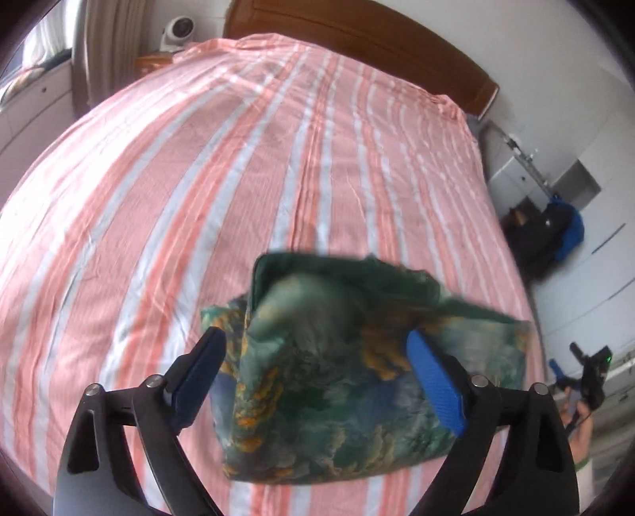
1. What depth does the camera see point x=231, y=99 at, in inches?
22.2 inches
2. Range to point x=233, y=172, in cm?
42.8 centimeters
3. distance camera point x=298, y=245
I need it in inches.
15.9 inches
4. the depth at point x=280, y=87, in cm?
71.2 centimeters
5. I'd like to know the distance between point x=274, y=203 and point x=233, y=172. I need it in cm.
10.7 centimeters
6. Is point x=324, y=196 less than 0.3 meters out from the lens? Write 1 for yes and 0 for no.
0
